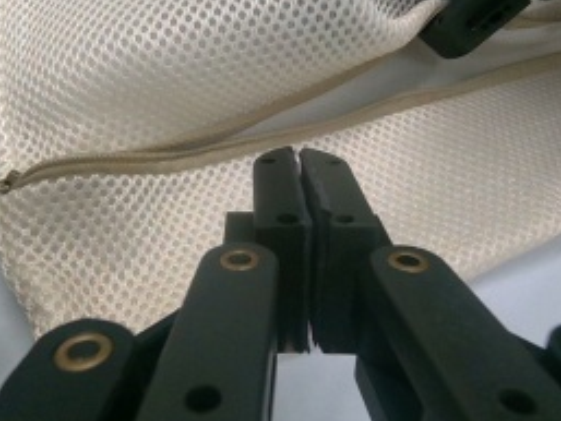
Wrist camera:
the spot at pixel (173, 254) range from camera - 0.149 m
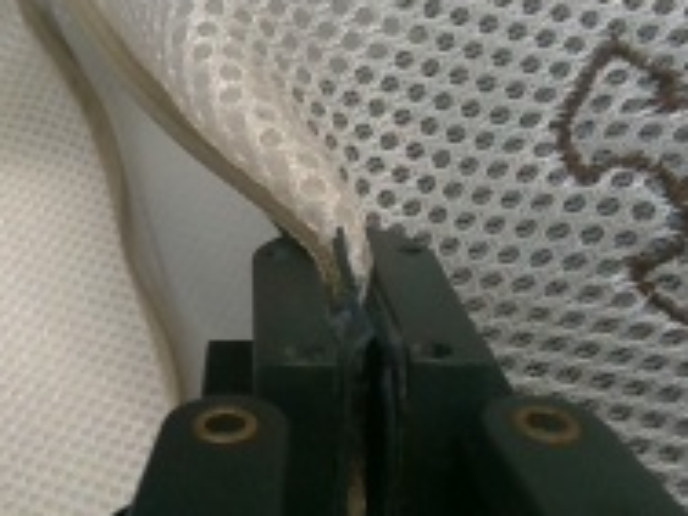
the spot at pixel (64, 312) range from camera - 0.216 m
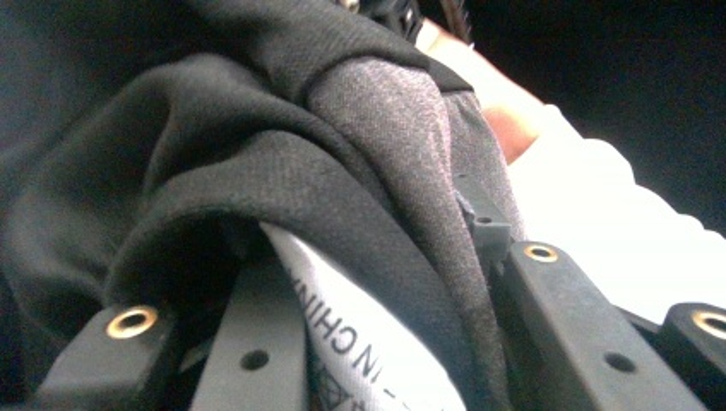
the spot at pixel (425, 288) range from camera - 0.065 m
